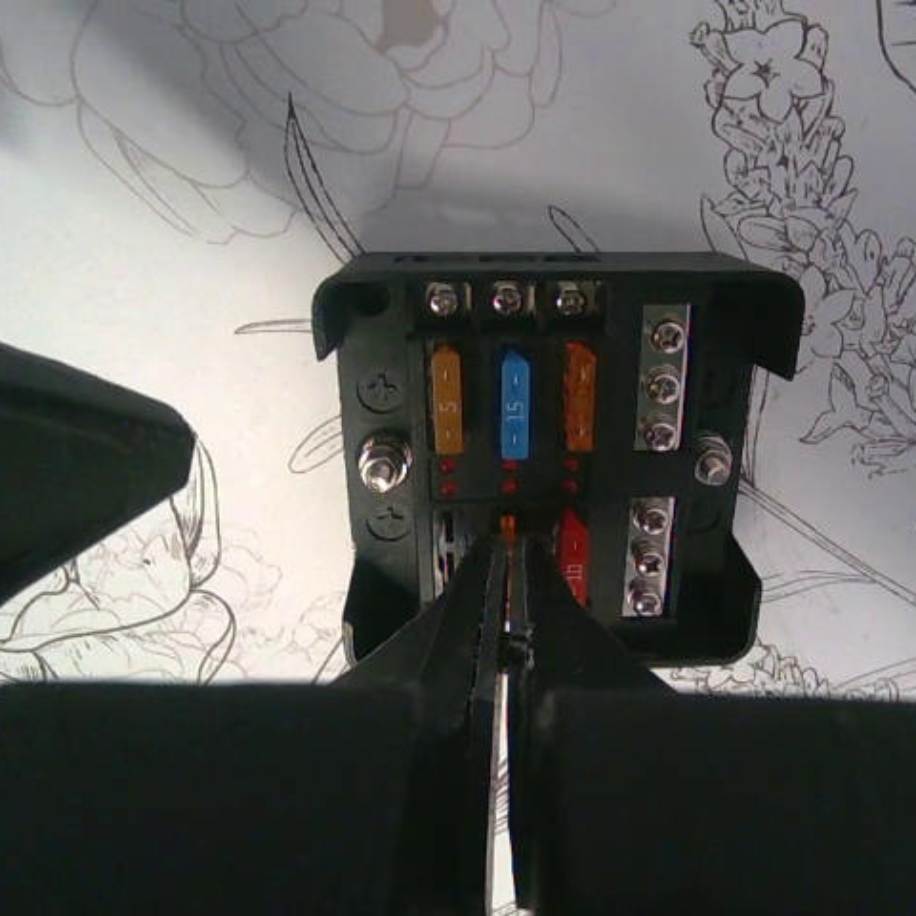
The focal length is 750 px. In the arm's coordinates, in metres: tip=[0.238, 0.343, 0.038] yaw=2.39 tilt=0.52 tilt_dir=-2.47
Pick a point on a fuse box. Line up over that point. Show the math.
Fuse box: pixel (558, 458)
Spot straight below the gripper: (481, 486)
Error right in the picture ~ 0.015 m
Error up in the picture ~ 0.016 m
Picture right, in the arm's axes = (cos(yaw), sin(yaw)) = (cos(2.39), sin(2.39)) = (-0.731, 0.683)
Picture up, in the arm's axes = (-sin(yaw), cos(yaw)) = (-0.683, -0.731)
Move = error right * picture right + error up * picture up = 0.015 * (-0.731, 0.683) + 0.016 * (-0.683, -0.731) = (-0.022, -0.001) m
New position = tip + move = (0.238, 0.343) + (-0.022, -0.001) = (0.216, 0.342) m
Distance to move = sqrt((-0.022)**2 + (-0.001)**2) = 0.022 m
Lined up to begin with (within 0.02 m)? 0.022 >= 0.02, so no
